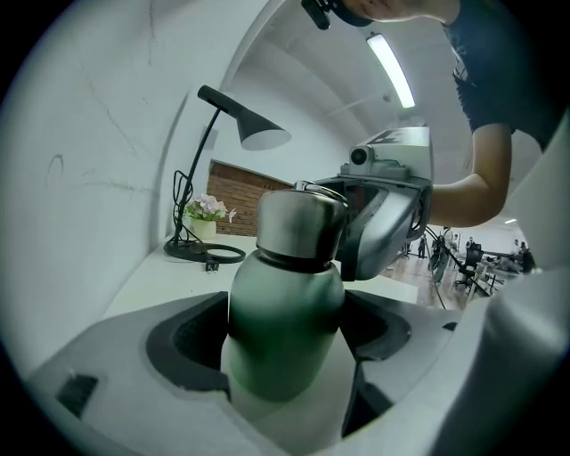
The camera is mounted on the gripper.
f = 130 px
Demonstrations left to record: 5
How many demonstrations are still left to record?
There are 5 demonstrations left to record.
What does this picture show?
A wide-angle gripper camera view shows a bottle between the gripper's jaws, with a desk lamp, a potted plant, another gripper-like device and a person's arm behind it.
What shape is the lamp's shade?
Like a cone
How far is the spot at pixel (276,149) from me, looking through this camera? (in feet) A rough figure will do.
5
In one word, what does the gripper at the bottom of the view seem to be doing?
Grasping
